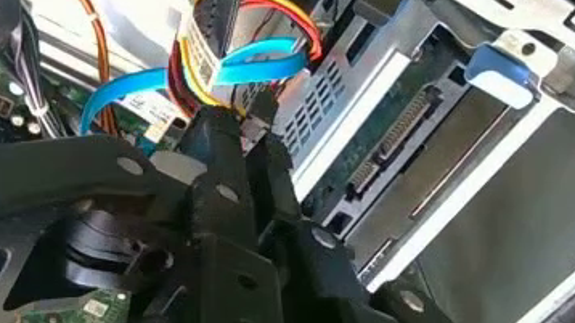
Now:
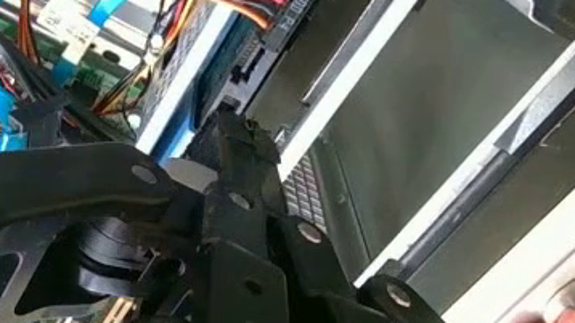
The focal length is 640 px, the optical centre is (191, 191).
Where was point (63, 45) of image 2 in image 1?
[145, 124]
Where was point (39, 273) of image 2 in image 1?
on the gripper
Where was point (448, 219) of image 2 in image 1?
out of view
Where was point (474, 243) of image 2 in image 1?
out of view
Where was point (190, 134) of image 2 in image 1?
hidden
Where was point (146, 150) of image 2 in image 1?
hidden
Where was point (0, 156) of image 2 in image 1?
on the gripper
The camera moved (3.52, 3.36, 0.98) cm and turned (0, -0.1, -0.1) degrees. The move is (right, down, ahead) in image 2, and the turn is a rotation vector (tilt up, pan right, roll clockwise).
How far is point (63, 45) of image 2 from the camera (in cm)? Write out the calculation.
Match in image 1: (145, 124)
Lens distortion: small
With the camera's turn undone = (145, 124) rotated by (0, 0.1, 0.1) degrees = (146, 124)
Disparity in x = 146 - 63 = 83 px
Pixels from centre = 146 - 191 = -45 px
Depth = (focal length * move right - pixels from centre * move ahead) / disparity = (640 * 3.52 - (-45) * 0.98) / 83 = (2252.8 - (-44.1)) / 83 = 2296.9 / 83 = 27.7 cm
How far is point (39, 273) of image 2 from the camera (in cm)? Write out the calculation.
Match in image 1: it moves with the camera, so can't triangulate
Depth ≈ 10.5 cm
